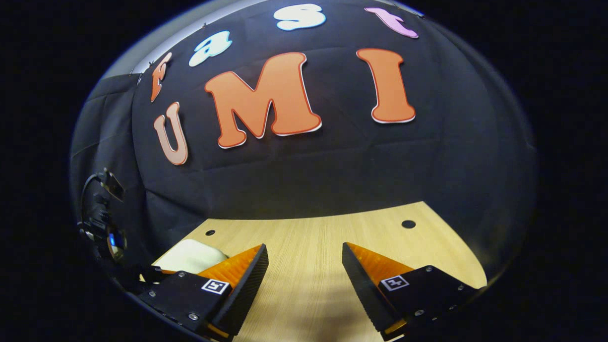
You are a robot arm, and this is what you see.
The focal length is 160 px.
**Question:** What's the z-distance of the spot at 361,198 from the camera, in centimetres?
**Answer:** 55.3 centimetres

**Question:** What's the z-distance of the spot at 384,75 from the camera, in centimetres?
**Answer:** 35.9 centimetres

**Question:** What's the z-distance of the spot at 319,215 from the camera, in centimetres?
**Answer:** 60.8 centimetres

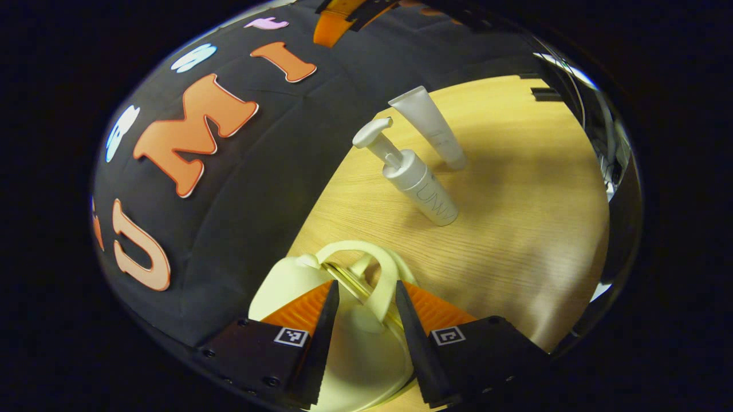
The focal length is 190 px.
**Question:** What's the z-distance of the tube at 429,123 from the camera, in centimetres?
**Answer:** 23.9 centimetres

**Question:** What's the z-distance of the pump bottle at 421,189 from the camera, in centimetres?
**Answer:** 20.8 centimetres

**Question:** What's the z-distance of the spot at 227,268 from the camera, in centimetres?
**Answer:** 46.3 centimetres

